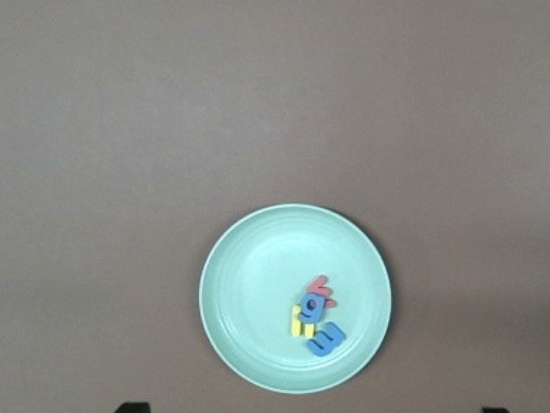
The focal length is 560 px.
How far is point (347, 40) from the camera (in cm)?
57.6
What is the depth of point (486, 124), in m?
0.579
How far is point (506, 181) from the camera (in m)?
0.584
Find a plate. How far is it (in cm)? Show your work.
Position in the image: (265, 266)
Opposite edges: (199, 298), (390, 298)
Apparent span = 390 − 199 = 191 px
Physical span ≈ 19.9 cm
Distance from the camera = focal length × physical span ÷ apparent span = 560 × 19.9 ÷ 191 = 58.3 cm
